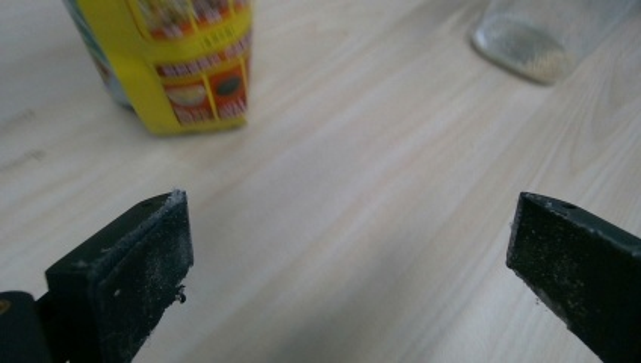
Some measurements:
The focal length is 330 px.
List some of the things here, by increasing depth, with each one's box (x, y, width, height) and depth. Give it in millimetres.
1. yellow food package: [65, 0, 187, 135]; 125 mm
2. clear glass jar: [472, 0, 164, 83]; 252 mm

